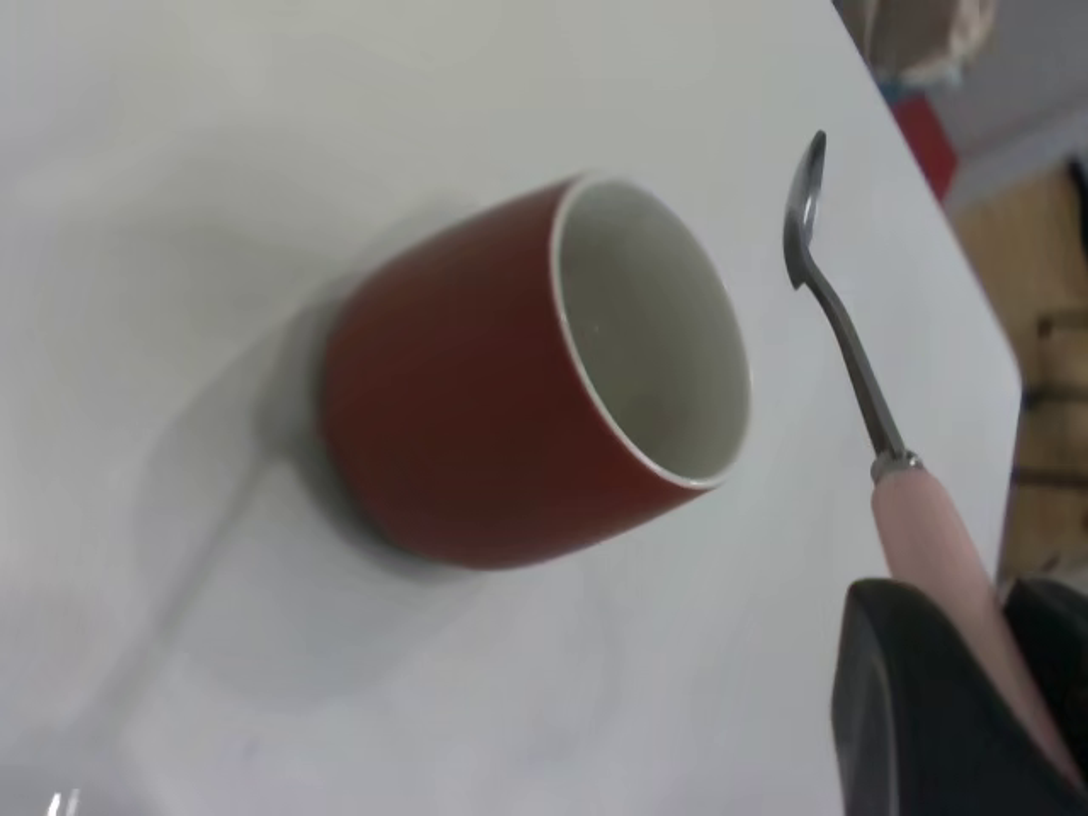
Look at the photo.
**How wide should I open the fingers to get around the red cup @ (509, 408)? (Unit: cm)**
Something like 11.4 centimetres.

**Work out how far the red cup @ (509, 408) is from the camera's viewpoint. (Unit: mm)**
Close to 233 millimetres.

